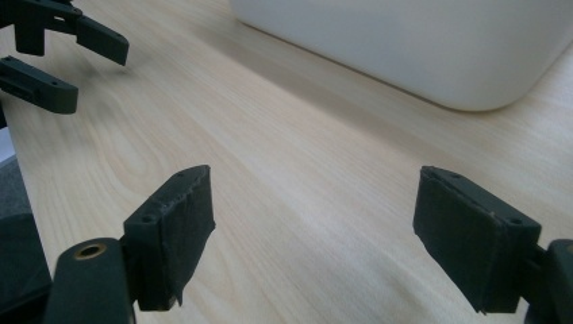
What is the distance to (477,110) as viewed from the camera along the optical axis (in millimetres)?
163

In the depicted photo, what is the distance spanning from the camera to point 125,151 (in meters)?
0.20

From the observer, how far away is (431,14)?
13.8 cm

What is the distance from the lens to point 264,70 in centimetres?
22.9

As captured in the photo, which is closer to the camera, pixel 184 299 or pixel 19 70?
pixel 184 299

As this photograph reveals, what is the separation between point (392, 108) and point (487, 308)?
5.27 inches

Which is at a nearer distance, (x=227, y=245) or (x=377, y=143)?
(x=227, y=245)

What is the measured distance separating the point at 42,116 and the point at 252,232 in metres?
0.22

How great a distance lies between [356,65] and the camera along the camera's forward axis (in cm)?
20.2

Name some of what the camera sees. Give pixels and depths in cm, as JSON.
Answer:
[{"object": "tub", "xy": [418, 46], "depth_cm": 15.5}]

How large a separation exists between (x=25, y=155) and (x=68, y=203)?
0.07m

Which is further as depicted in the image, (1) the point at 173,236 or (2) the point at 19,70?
(2) the point at 19,70

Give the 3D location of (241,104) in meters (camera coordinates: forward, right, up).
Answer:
(0.208, -0.032, 0.041)

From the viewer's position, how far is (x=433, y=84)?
166 mm

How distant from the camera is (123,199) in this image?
0.563ft

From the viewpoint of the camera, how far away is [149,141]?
20.0 centimetres

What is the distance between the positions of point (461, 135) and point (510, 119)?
0.03m

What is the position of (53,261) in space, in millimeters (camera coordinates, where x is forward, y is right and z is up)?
(152, -122, -52)
